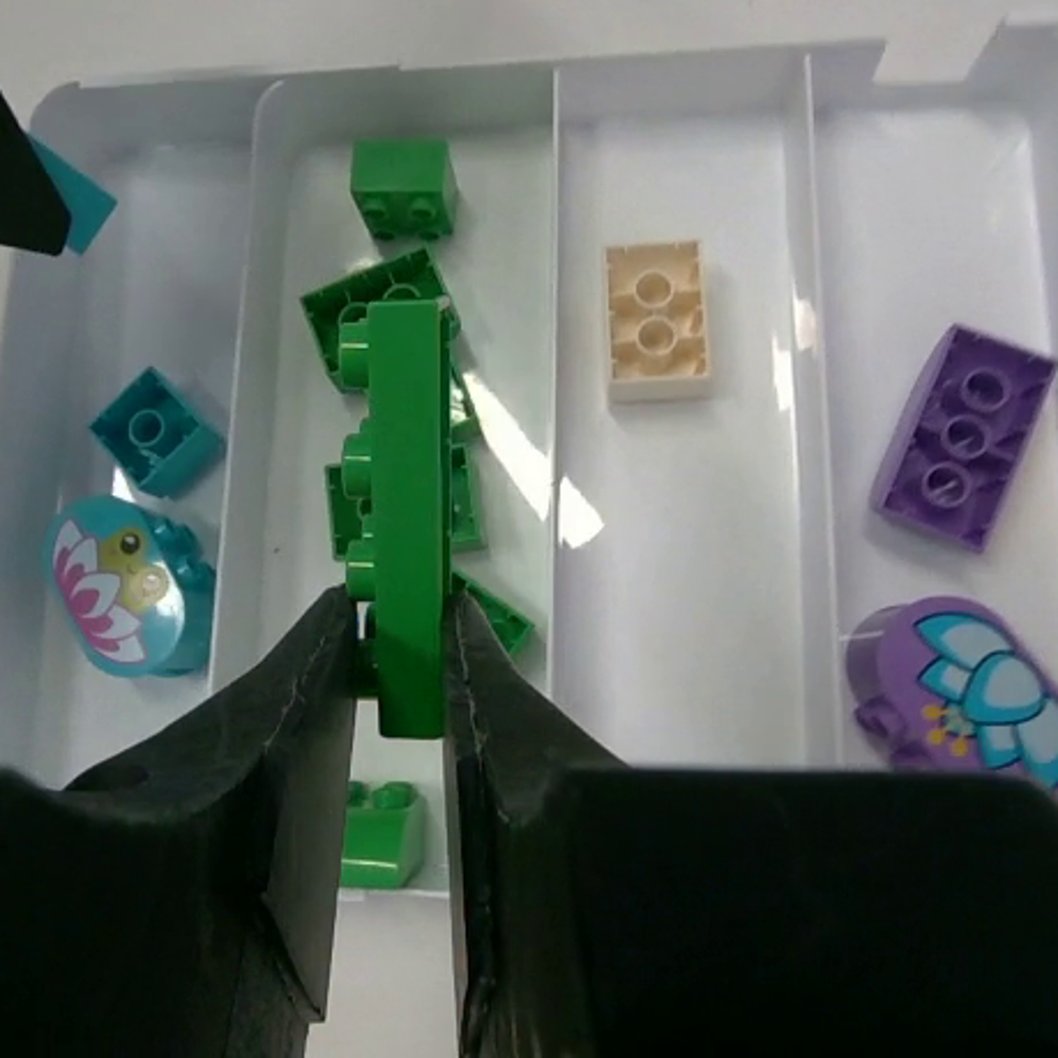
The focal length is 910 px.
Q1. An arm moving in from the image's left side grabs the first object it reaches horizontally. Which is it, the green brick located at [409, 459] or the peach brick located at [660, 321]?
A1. The green brick.

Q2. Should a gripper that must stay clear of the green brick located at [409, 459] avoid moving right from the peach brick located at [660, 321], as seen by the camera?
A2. No.

